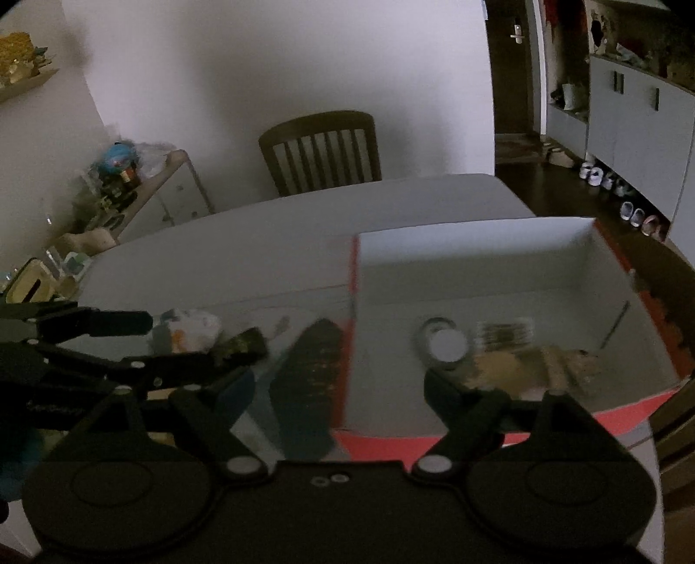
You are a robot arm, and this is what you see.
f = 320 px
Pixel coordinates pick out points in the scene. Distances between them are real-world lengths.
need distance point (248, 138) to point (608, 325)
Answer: 130.1 centimeters
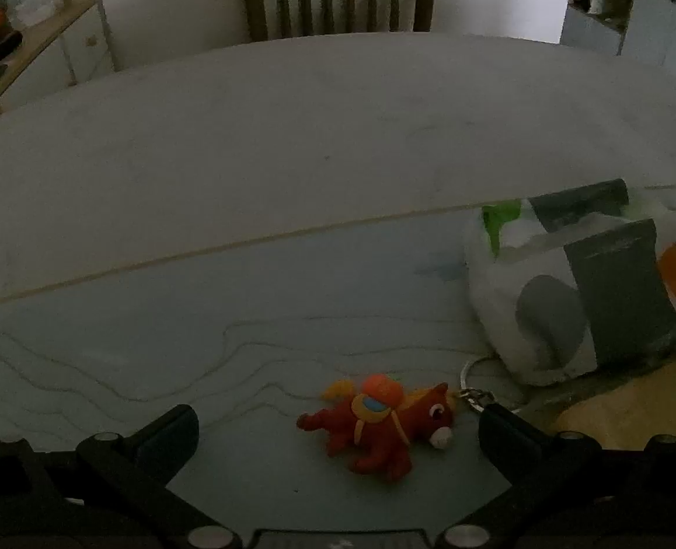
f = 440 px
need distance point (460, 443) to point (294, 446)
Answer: 6.1 centimeters
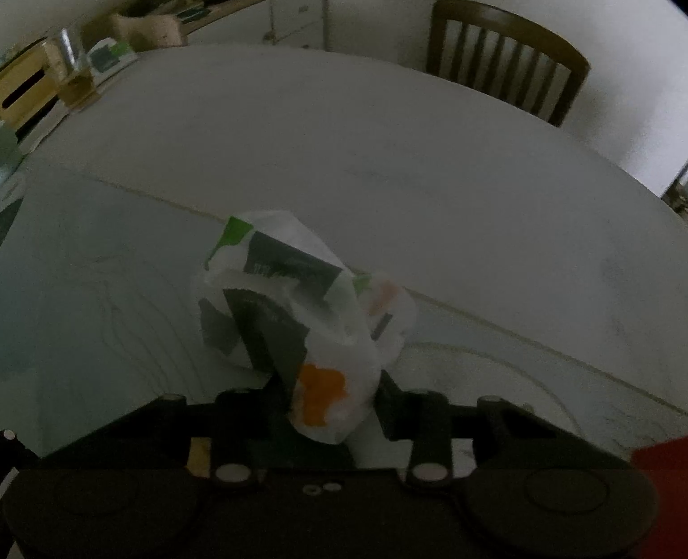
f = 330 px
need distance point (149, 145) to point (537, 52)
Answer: 96.2 centimeters
